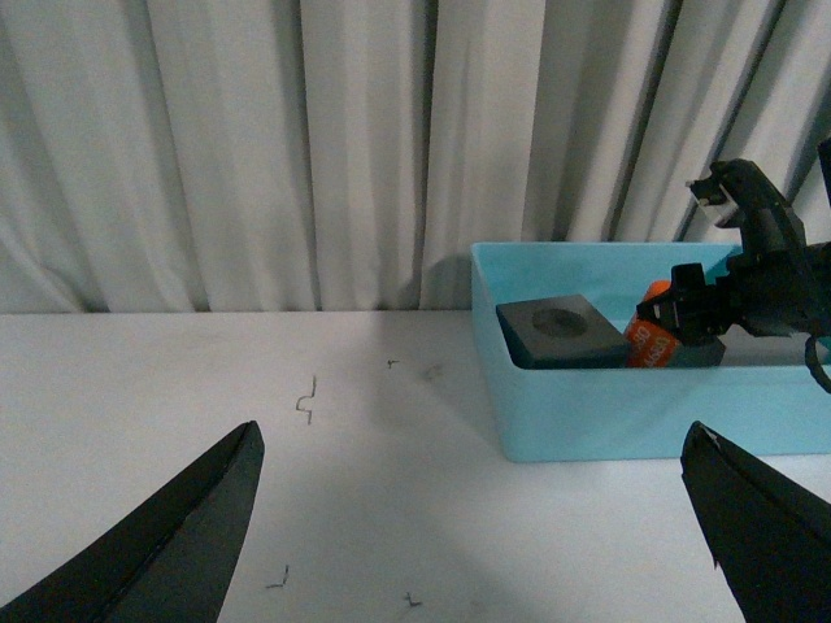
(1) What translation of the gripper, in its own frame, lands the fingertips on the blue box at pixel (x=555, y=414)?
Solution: 98 millimeters right, then 192 millimeters down, then 228 millimeters forward
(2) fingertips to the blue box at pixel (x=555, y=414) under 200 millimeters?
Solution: nope
